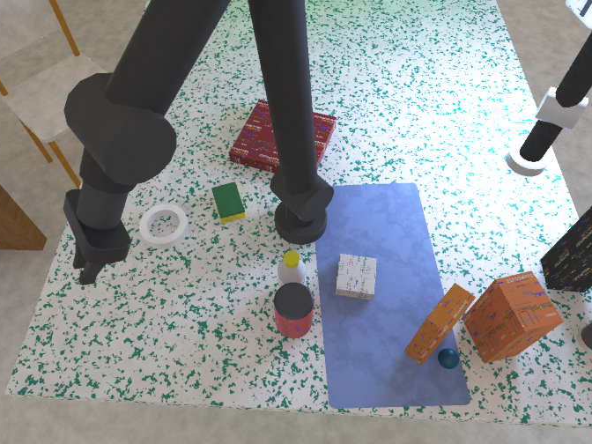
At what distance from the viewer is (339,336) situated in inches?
35.58

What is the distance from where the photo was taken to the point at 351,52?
139.7 centimetres

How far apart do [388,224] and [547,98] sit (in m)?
0.417

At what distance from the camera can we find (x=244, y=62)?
1371mm

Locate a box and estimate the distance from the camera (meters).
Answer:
(439,323), 0.738 meters

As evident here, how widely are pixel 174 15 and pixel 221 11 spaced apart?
0.052 m

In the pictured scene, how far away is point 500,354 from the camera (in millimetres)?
843

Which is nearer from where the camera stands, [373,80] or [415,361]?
[415,361]

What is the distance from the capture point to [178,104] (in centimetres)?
127.1

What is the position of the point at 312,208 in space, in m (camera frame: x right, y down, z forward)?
(0.032, -0.027, 0.918)

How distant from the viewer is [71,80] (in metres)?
2.023

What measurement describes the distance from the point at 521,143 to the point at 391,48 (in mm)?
500

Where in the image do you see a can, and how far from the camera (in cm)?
(293, 309), 81.8 cm

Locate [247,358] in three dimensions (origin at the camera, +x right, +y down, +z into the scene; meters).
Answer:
(-0.096, 0.268, 0.877)

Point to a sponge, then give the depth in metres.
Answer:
(228, 203), 1.045 metres

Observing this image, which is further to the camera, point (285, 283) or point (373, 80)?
point (373, 80)

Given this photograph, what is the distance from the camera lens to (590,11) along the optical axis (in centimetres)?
130.7

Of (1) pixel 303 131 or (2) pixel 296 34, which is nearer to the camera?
(2) pixel 296 34

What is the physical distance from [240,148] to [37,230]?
1378 mm

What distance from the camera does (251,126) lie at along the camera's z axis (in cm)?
117.7
